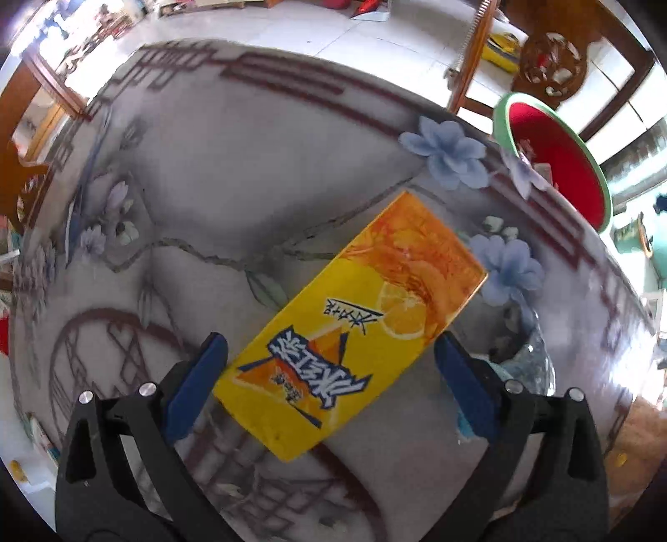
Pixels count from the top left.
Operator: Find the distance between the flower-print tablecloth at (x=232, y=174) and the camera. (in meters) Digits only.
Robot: 0.156
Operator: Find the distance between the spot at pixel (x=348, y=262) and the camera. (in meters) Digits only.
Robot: 0.106
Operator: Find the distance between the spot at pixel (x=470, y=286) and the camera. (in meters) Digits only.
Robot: 0.100
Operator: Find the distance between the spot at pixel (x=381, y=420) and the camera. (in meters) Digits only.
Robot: 0.127
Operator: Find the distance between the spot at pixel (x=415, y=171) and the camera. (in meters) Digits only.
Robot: 0.150
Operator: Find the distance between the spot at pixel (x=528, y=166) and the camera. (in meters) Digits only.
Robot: 0.148
